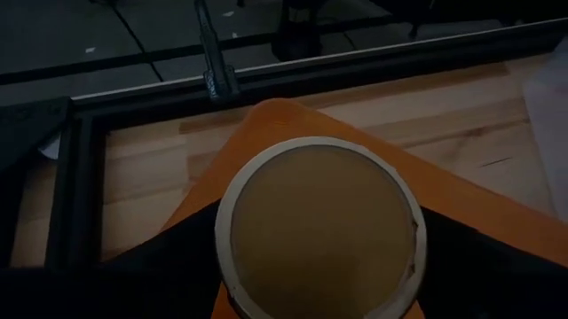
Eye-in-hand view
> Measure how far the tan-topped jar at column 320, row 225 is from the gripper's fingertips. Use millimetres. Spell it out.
twenty-nine millimetres
